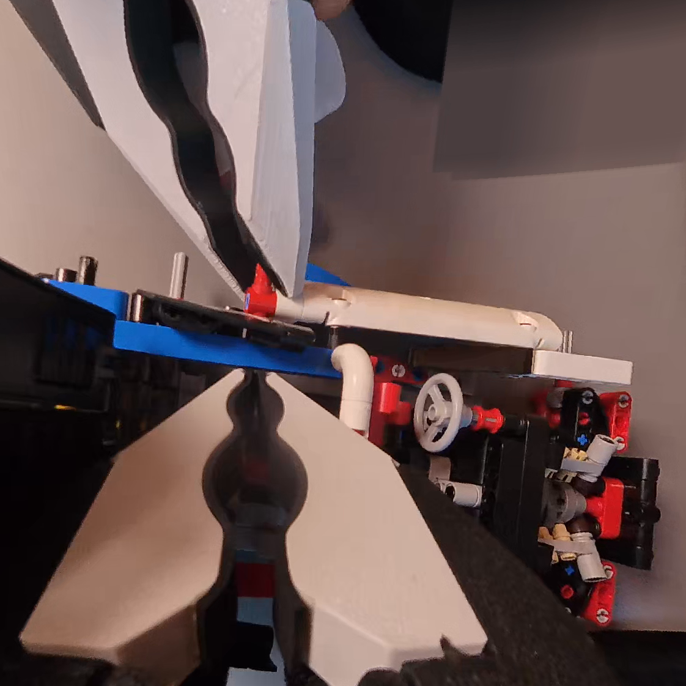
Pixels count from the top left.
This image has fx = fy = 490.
Straight-line distance, point (140, 598) to the white panel at (421, 309): 0.11 meters.
From the viewpoint of this photo, the white panel at (421, 309) is 0.15 meters away.
Point (288, 641) lies at a distance from point (639, 376) of about 0.23 meters.
Looking through the camera, point (639, 376) is about 0.25 meters away.
Point (288, 641) appears at a camera distance of 0.07 meters.
The camera is separated from point (469, 244) by 0.23 meters.
Point (129, 507) lies at roughly 0.08 meters from the camera.
The estimated distance from point (202, 351) to point (129, 507) is 0.06 meters.
